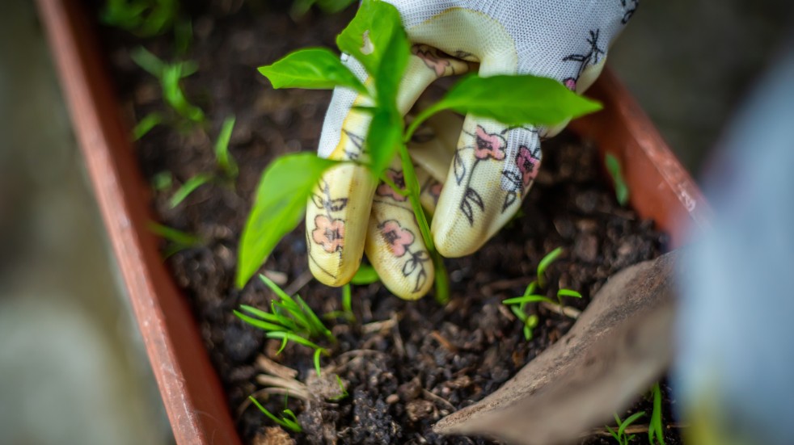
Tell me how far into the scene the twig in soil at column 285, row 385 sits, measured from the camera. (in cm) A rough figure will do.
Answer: Approximately 43 cm
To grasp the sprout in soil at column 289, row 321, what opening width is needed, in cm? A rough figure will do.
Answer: Approximately 3 cm
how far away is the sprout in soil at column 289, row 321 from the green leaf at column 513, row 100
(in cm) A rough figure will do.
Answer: Approximately 16 cm
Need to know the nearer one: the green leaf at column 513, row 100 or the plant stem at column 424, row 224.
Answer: The green leaf
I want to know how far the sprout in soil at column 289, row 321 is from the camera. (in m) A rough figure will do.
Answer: Approximately 0.44 m
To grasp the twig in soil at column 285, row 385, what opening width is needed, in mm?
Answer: Approximately 5 mm
